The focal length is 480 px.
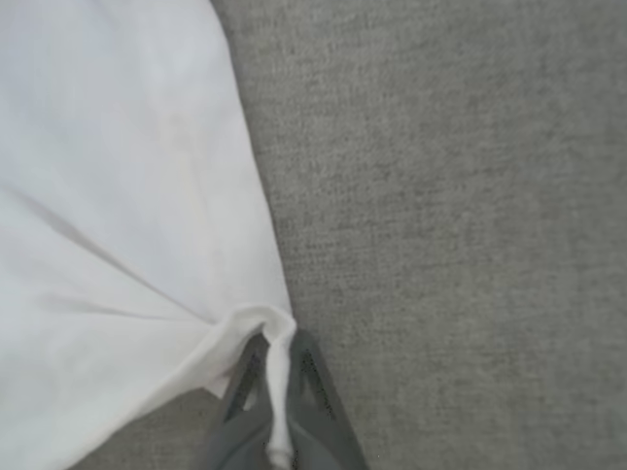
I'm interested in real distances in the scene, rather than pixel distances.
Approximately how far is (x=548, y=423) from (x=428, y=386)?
0.023 m

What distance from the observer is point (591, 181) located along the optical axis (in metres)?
0.096

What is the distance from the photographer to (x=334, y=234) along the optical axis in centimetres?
9.7

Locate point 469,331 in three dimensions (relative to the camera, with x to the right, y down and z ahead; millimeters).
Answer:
(29, 18, 93)

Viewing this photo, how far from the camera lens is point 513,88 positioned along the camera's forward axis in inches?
3.83

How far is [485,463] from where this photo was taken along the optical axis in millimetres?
91

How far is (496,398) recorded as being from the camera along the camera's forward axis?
0.302ft

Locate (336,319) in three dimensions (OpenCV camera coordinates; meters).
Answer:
(0.004, 0.017, 0.095)

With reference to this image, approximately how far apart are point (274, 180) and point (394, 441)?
0.188 ft

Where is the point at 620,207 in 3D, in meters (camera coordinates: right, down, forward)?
(0.058, -0.005, 0.095)

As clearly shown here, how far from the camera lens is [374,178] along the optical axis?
9.8cm

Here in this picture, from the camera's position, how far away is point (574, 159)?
9.6 centimetres

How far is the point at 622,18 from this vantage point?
9.8 cm

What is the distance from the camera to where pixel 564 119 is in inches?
3.80

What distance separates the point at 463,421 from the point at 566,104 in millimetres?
64

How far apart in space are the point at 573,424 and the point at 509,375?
0.047ft
